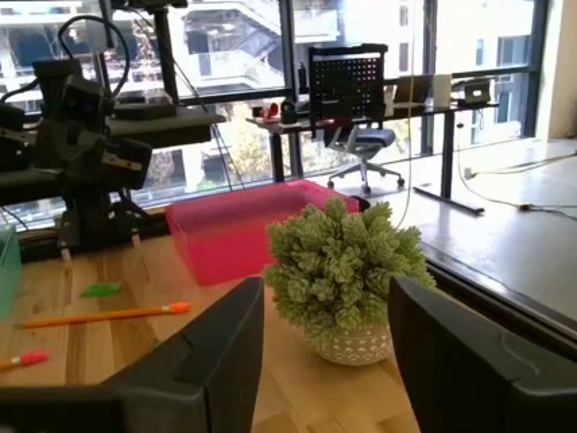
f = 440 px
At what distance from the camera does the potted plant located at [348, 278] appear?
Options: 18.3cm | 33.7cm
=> 33.7cm
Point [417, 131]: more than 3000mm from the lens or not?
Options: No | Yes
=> Yes
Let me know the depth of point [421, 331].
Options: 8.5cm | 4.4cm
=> 8.5cm
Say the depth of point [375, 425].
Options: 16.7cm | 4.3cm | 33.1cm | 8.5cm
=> 33.1cm
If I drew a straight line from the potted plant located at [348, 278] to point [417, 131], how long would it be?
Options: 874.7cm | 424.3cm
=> 424.3cm
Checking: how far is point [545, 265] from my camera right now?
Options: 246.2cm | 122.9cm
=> 246.2cm
